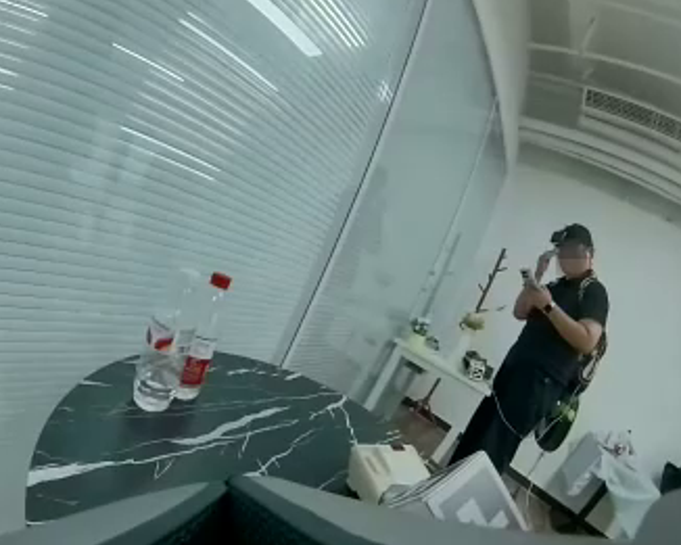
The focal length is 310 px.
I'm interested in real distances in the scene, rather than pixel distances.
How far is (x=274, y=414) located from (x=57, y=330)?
1.466 ft

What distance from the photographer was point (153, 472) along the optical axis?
27.7 cm

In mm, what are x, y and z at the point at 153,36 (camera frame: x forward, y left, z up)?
(398, 264, 400)

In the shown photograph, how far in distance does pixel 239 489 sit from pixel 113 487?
11.52 inches

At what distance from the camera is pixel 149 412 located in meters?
0.372

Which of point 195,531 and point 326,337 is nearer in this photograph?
point 195,531

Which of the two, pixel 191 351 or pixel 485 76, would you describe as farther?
pixel 485 76

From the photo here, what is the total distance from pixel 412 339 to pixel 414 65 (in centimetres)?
135.5

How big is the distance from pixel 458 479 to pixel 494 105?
2290 millimetres

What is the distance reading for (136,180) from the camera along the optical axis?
0.460 metres

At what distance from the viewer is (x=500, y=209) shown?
9.482ft

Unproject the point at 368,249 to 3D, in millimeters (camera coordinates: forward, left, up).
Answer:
(1186, -102, 83)

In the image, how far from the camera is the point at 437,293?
225.7 centimetres

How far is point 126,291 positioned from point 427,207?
4.357 feet

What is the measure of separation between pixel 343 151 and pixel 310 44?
0.296m

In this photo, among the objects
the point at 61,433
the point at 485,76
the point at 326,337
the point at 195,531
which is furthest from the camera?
the point at 485,76

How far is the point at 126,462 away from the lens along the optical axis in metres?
0.266

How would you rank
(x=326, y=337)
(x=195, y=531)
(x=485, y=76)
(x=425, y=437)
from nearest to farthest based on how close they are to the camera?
(x=195, y=531) → (x=326, y=337) → (x=485, y=76) → (x=425, y=437)

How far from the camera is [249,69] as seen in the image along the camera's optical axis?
1.870 ft

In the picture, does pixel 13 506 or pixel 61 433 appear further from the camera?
pixel 13 506

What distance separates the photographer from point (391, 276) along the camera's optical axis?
1.458m

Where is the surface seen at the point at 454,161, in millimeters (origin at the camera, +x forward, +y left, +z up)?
(1617, -577, 547)

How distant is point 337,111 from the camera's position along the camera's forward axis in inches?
32.19
